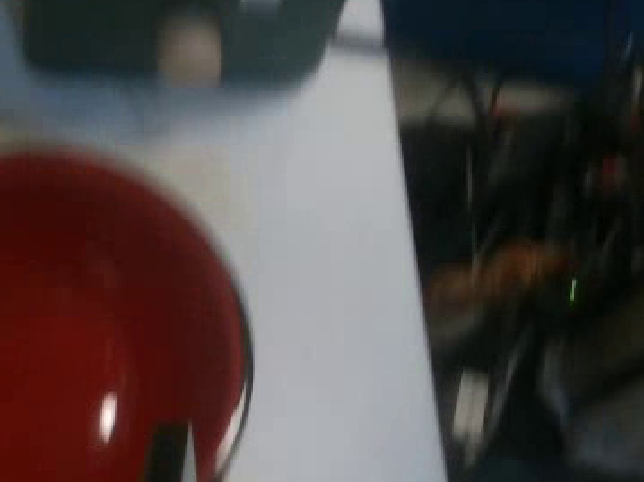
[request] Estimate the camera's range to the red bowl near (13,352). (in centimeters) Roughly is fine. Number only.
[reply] 42
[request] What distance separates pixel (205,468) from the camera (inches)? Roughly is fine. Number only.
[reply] 15
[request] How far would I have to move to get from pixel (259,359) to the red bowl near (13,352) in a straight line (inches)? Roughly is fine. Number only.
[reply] 4
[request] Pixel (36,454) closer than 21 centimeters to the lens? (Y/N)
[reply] N
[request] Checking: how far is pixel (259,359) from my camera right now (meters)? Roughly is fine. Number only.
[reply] 0.46
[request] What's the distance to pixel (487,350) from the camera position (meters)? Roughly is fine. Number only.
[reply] 0.83
